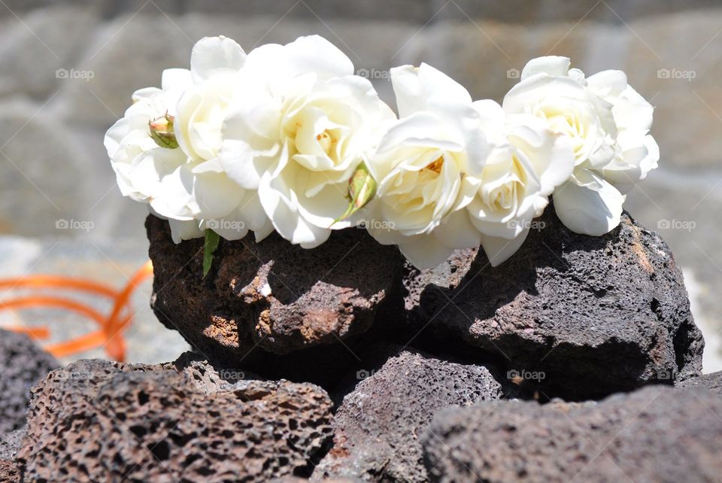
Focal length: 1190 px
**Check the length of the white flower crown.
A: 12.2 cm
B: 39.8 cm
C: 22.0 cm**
C

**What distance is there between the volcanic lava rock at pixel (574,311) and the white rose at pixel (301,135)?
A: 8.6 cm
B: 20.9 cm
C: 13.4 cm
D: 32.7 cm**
C

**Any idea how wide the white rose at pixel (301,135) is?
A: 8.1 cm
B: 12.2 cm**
A

